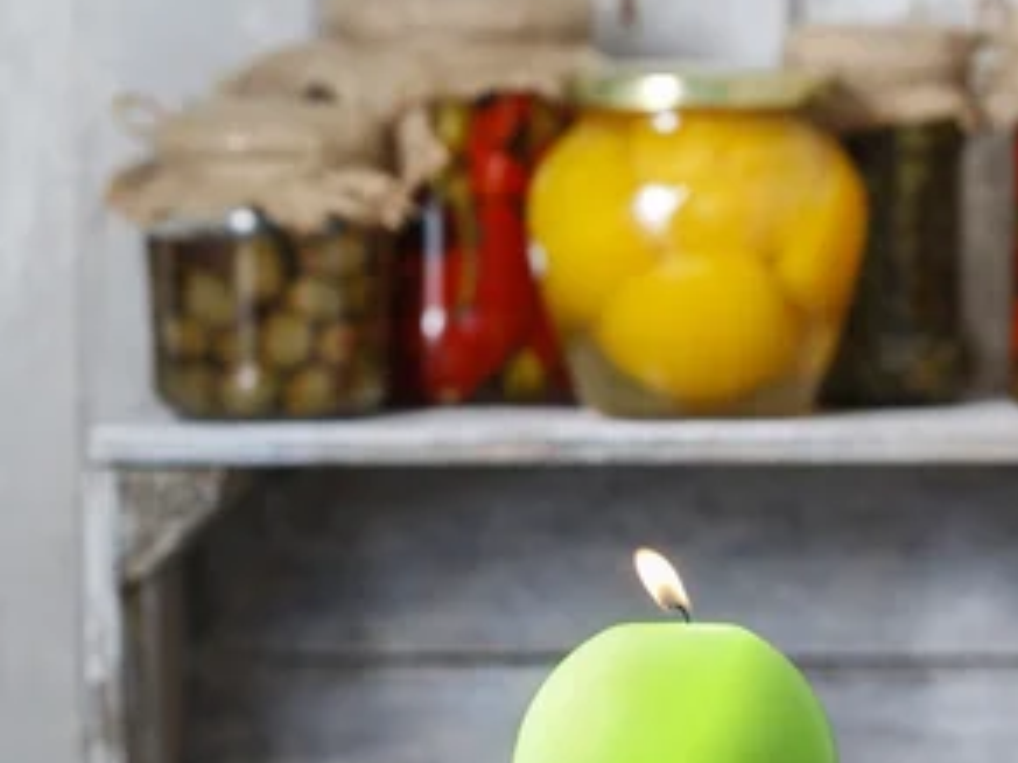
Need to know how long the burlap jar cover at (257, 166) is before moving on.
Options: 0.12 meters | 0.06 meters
0.12 meters
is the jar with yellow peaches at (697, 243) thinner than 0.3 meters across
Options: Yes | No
Yes
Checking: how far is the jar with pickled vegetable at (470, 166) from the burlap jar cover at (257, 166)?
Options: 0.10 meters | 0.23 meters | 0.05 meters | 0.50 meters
0.10 meters
